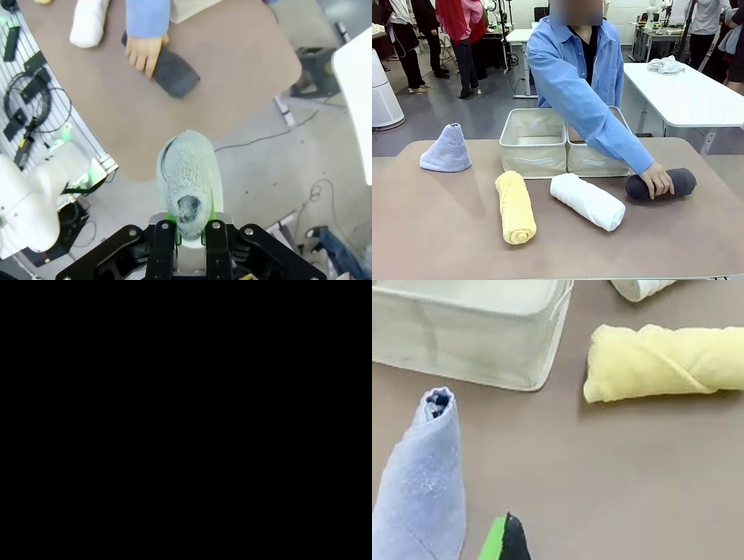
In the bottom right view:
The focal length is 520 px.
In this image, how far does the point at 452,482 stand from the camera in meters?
0.45

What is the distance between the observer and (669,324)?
68.4 centimetres

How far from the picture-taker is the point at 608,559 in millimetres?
519

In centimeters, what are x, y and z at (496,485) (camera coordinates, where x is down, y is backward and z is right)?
(7.1, -55.3, -6.7)

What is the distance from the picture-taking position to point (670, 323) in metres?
0.69

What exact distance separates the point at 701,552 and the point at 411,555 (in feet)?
0.98

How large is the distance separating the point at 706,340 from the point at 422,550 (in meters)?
0.38

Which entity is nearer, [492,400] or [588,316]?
[492,400]

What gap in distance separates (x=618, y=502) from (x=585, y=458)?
63 mm

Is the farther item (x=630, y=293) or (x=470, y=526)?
(x=630, y=293)

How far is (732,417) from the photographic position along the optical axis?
61.4cm

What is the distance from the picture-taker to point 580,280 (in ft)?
2.34

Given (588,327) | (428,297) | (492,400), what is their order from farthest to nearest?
(588,327) → (492,400) → (428,297)

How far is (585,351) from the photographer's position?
2.134 ft

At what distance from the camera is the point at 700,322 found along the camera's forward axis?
68.9cm

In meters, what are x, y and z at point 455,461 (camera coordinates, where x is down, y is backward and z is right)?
(0.036, -0.440, -0.089)

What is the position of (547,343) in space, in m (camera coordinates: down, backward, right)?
(-0.089, -0.596, -0.013)

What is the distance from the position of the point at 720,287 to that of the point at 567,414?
1.074 ft

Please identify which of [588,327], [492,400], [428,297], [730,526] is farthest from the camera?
[588,327]

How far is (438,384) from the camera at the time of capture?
1.995 ft

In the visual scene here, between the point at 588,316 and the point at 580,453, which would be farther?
the point at 588,316

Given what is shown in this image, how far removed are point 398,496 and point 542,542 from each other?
0.548 feet

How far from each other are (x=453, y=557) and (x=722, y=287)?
0.54 m
